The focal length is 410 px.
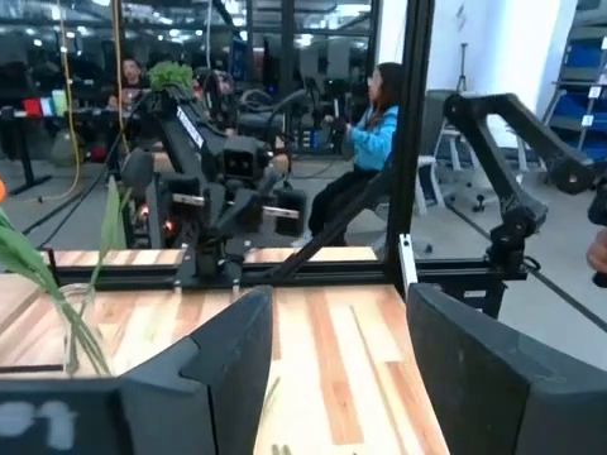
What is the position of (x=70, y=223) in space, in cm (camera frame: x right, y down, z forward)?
(-193.3, -3.5, 338.6)

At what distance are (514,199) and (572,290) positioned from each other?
2233 mm

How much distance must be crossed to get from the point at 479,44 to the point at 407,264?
4.007 metres

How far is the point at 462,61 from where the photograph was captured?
13.441 ft

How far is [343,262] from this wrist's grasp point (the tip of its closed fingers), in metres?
0.755

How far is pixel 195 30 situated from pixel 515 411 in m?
4.690

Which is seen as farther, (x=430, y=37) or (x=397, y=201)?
(x=397, y=201)

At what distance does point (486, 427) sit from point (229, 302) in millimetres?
694

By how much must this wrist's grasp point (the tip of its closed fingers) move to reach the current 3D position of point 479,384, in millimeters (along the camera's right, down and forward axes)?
(20, 7, -38)

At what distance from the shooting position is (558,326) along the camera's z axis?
7.165 feet

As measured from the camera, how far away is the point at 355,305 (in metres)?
0.736

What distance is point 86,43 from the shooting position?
13.393 feet

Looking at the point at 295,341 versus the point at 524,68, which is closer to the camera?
the point at 295,341

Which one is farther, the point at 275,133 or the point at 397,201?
the point at 397,201

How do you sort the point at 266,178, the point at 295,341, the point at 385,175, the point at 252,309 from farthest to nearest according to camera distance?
the point at 385,175, the point at 295,341, the point at 266,178, the point at 252,309

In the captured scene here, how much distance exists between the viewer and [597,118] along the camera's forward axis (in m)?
4.194

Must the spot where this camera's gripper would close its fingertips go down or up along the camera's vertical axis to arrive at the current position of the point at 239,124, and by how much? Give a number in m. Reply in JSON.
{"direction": "up", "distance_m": 0.168}

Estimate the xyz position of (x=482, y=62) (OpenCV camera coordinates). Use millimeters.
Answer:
(1755, -1617, 3993)

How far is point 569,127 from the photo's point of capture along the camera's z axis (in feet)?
13.774

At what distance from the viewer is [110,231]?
0.464 metres

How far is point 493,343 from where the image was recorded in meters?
0.070

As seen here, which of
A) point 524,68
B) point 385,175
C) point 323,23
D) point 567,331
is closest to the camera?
point 385,175

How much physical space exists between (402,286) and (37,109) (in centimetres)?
418.7

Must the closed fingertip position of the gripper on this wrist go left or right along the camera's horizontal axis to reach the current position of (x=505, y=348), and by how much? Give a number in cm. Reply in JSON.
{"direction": "right", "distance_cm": 2.3}

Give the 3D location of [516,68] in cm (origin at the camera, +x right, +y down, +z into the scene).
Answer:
(203.8, -151.6, 388.4)

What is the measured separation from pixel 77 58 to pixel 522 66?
4.371 m

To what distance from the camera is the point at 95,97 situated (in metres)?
3.983
